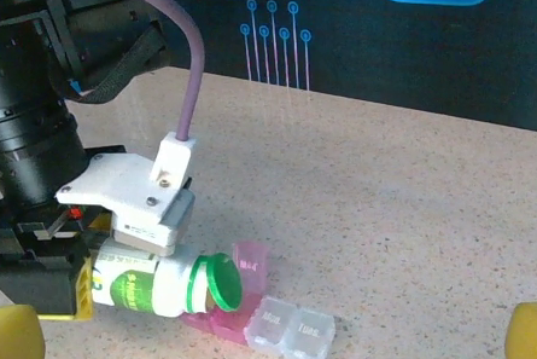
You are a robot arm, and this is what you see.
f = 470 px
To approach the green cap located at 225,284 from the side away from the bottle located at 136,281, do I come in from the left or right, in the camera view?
right
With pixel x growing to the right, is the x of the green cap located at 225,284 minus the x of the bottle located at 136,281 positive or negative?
positive
